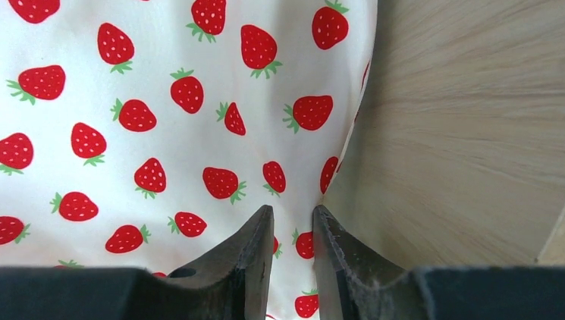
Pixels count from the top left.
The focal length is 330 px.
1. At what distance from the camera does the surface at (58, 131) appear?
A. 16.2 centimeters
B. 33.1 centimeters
A
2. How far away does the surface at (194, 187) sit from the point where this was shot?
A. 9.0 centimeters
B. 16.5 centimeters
B
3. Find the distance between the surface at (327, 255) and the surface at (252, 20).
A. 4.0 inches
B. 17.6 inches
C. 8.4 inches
A
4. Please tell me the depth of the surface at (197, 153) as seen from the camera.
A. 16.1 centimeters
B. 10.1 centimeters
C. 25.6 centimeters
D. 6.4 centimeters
A
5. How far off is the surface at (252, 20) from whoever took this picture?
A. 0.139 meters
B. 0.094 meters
A
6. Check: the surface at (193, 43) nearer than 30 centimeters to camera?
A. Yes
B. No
A
